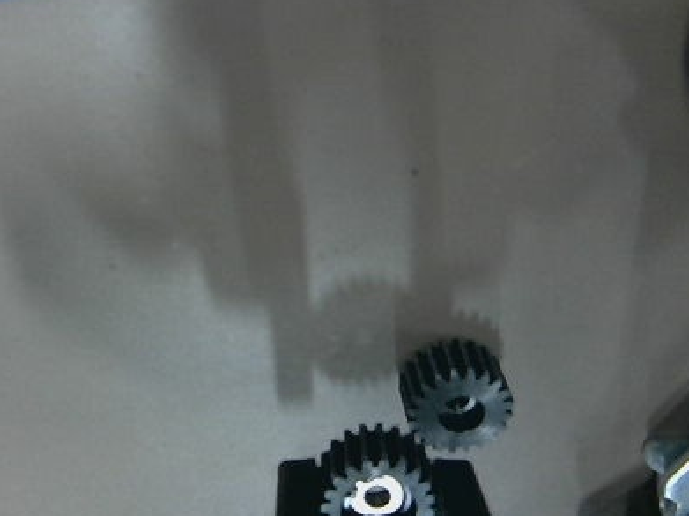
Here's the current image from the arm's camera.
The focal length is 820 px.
1. What distance is pixel x=205, y=354 from the camera at? Reply in plain English.
From where the picture was taken, pixel x=205, y=354 is about 0.164 m away.
2. What's the camera depth reading for pixel x=279, y=375? Reply in plain English.
Pixel x=279, y=375 appears at a camera distance of 0.169 m.
3. Please tell me whether pixel x=97, y=178 or pixel x=564, y=405 is farther from the camera. Reply in plain English.
Checking pixel x=97, y=178 against pixel x=564, y=405, the farther from the camera turns out to be pixel x=564, y=405.
4. Tell me how far into the scene pixel x=674, y=74 sits, measured from the camera. Reply in plain English.
Pixel x=674, y=74 lies at roughly 0.145 m from the camera.
5. Taking 0.1 m as the threshold, is pixel x=626, y=87 beyond it from the camera? True or false?
true
6. What is the distance between the camera and pixel x=9, y=272? Reply in plain English.
The photo places pixel x=9, y=272 at a depth of 0.150 m.
7. What is the direct line distance between pixel x=205, y=354 and pixel x=674, y=74? Reply in plain English.
Between pixel x=205, y=354 and pixel x=674, y=74, the distance is 0.102 m.
